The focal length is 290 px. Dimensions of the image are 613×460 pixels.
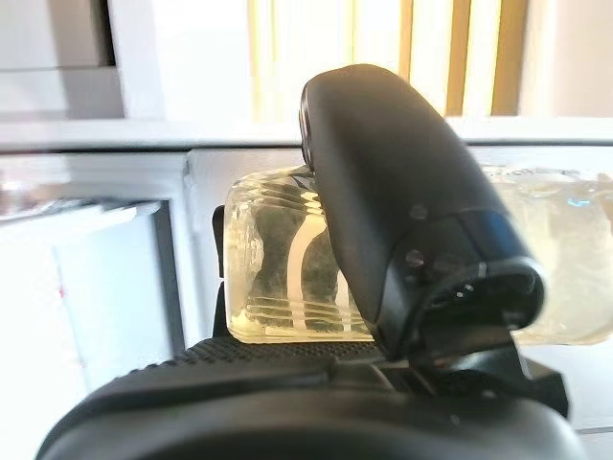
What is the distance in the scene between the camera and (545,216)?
82mm

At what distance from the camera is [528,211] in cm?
8.2

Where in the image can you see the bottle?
(279, 278)
